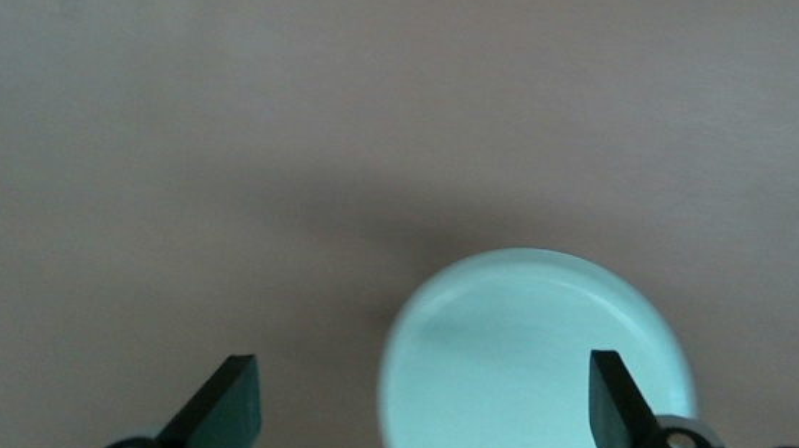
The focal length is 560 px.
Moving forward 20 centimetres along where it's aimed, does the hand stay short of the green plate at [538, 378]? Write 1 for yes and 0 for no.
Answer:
0
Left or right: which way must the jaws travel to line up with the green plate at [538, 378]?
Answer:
Right.
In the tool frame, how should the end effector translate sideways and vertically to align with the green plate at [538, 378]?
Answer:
Right: 5.2 centimetres; down: 7.2 centimetres.
